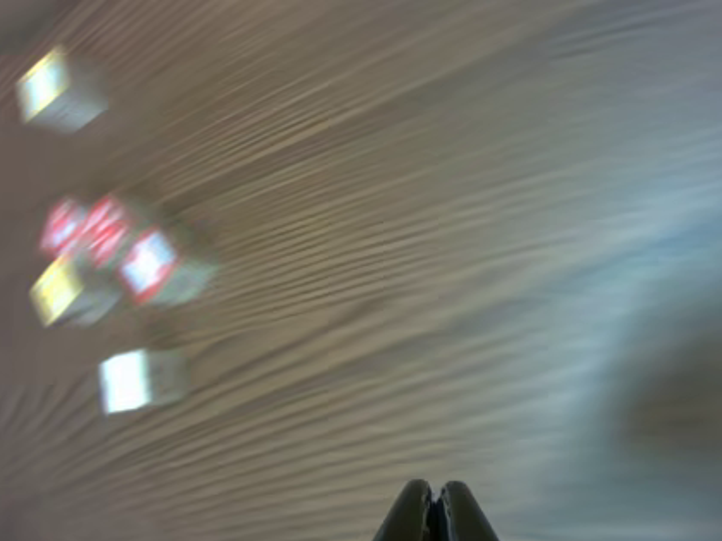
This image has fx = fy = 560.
Please find the distance between the block located at [62, 100] and the gripper's fingertips. Answer in cm. Leave out the unit.
40.8
